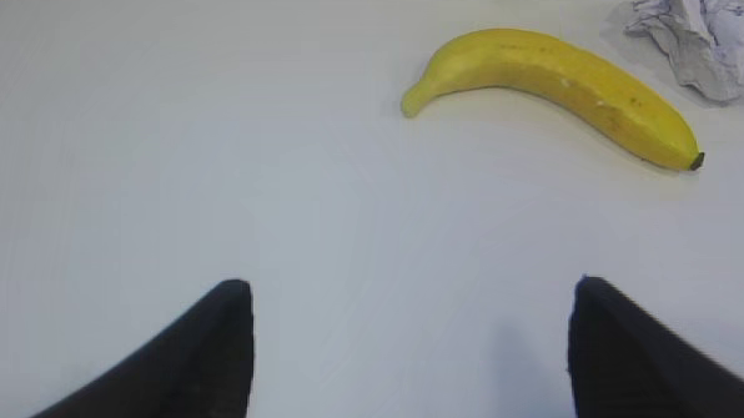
1. Which is closer to the hand's fingertips, the paper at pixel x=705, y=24 or the banana?
The banana.
